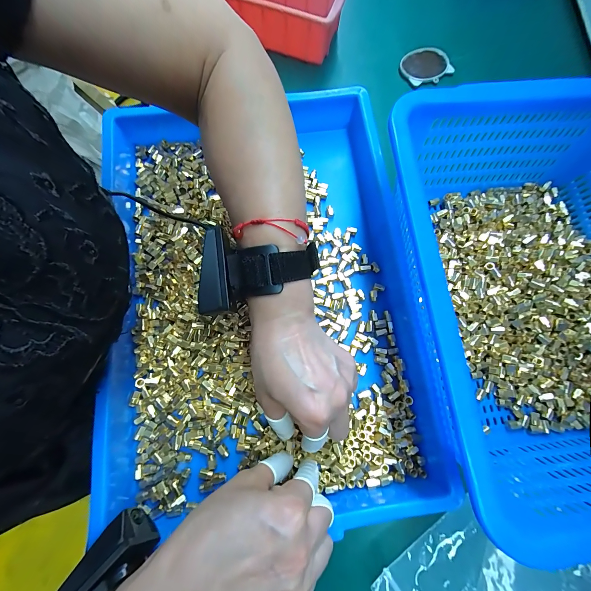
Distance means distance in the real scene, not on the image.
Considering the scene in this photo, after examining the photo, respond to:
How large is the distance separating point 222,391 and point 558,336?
0.33 metres

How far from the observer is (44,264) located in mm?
127

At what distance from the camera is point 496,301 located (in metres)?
0.27

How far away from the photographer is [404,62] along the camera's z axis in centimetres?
38.4

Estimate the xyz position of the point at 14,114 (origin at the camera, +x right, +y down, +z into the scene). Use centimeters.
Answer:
(-12.6, -8.1, 12.8)

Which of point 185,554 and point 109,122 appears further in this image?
point 109,122

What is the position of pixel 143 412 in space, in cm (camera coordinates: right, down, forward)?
(-14.2, 11.1, 25.4)

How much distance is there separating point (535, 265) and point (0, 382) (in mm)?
407

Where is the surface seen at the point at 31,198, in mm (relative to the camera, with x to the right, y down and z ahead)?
(-121, -44, 129)

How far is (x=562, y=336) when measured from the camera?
25.8 cm

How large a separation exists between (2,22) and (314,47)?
0.35 m

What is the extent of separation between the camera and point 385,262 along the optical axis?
0.29m

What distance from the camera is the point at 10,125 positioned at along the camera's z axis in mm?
127

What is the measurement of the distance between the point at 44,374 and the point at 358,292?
0.805ft

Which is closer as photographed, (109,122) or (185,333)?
(185,333)

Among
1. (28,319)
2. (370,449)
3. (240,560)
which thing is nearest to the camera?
(28,319)

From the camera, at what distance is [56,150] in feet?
0.47

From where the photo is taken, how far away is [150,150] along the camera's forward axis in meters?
0.33

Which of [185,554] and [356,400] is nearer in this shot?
[185,554]

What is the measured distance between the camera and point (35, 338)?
0.13 m

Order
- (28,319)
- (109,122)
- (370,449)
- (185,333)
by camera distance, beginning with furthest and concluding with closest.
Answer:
(109,122) → (185,333) → (370,449) → (28,319)

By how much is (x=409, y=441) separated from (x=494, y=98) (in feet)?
1.04

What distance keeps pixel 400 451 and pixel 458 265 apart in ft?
0.65
